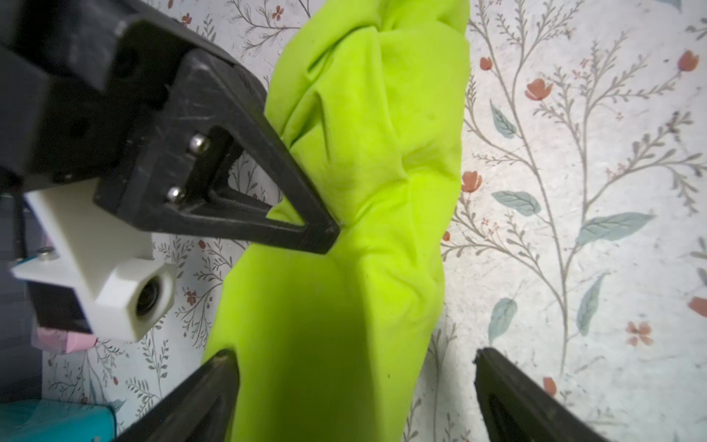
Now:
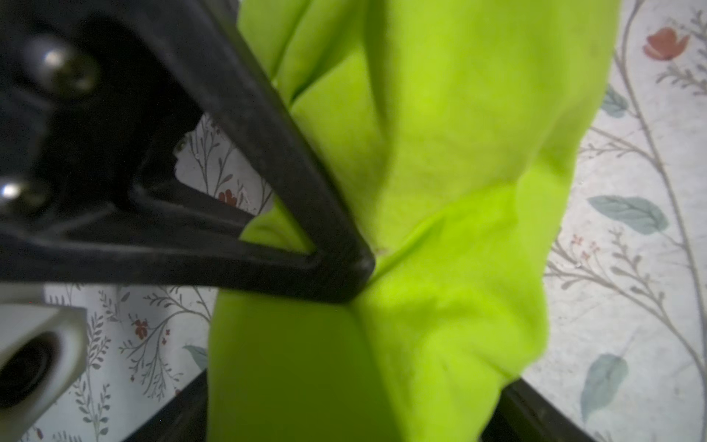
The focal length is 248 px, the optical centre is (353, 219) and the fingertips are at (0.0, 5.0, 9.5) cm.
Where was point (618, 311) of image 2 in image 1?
[511, 268]
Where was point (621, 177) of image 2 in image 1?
[512, 178]
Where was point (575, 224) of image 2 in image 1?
[484, 211]
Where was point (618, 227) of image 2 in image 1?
[510, 212]
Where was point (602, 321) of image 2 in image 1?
[501, 276]
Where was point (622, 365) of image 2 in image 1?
[513, 305]
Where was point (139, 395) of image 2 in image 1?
[190, 347]
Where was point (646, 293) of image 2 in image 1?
[528, 255]
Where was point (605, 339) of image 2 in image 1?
[503, 288]
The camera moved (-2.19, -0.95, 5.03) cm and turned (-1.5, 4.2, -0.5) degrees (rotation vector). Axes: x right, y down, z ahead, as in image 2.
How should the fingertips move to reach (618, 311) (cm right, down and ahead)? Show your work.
In image 1: (511, 268)
Lens distortion: small
With the camera's turn undone = (511, 268) rotated by (1.5, -4.2, 0.5) degrees = (485, 261)
Disparity in x = 485 - 618 = -133 px
Pixels from centre = 485 - 353 = 132 px
Depth = (focal length · move right - pixels from centre · move ahead) / disparity = (248 · (-2.19) - 132 · 5.03) / (-133) = (-543.12 - 663.96) / (-133) = -1207.08 / (-133) = 9.1 cm
Right of the camera ≈ 9.8 cm
Down from the camera ≈ 3.1 cm
Offset = (right, down, depth) - fingertips = (9.8, 3.1, 9.1) - (0.0, 5.0, 9.5) = (9.8, -1.9, -0.4) cm
Would the fingertips close on that exact spot? no
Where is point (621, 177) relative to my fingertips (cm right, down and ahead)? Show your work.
In image 1: (512, 178)
Lens distortion: small
With the camera's turn undone = (512, 178) rotated by (1.5, -4.2, 0.5) degrees = (488, 174)
Disparity in x = 488 - 621 = -133 px
Pixels from centre = 488 - 353 = 135 px
Depth = (focal length · move right - pixels from centre · move ahead) / disparity = (248 · (-2.19) - 135 · 5.03) / (-133) = (-543.12 - 679.05) / (-133) = -1222.17 / (-133) = 9.2 cm
Right of the camera = (x - centre x) · depth / focal length = (621 - 353) · 9.2 / 248 = 9.9 cm
Down from the camera = (y - centre y) · depth / focal length = (177 - 219) · 9.2 / 248 = -1.6 cm
Offset = (right, down, depth) - fingertips = (9.9, -1.6, 9.2) - (0.0, 5.0, 9.5) = (9.9, -6.6, -0.3) cm
Would the fingertips close on that exact spot? no
